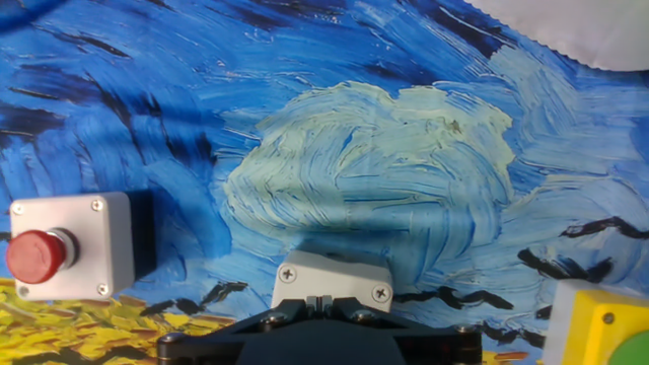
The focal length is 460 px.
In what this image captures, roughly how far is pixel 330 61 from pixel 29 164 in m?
0.266

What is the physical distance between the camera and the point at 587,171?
1.143 feet

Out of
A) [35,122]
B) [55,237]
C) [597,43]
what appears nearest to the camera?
[55,237]

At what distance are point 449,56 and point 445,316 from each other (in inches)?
8.00

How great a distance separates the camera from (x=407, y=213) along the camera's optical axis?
35.9 centimetres

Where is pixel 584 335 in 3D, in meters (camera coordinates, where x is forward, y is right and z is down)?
(0.304, 0.170, 0.104)

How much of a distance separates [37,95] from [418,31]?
31.6 centimetres

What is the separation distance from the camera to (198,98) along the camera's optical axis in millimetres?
371

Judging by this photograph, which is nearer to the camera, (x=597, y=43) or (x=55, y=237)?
(x=55, y=237)

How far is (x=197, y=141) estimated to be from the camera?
372 millimetres

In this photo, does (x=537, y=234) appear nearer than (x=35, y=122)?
Yes

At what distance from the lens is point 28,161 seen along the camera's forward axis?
38.6 centimetres

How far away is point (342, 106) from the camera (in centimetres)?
36.2

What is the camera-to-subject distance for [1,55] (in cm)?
38.4

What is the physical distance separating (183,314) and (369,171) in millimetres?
194

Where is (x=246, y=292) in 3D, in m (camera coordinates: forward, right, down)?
(0.374, -0.066, 0.093)

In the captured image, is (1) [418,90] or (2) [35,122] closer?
(1) [418,90]

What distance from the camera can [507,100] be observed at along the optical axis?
0.350 metres

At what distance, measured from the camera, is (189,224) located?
0.375m

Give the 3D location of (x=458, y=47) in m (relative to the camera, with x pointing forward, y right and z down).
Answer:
(0.352, 0.101, -0.101)

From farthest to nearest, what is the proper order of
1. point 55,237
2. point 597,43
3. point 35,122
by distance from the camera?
point 35,122
point 597,43
point 55,237

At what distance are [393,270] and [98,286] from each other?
0.214 m
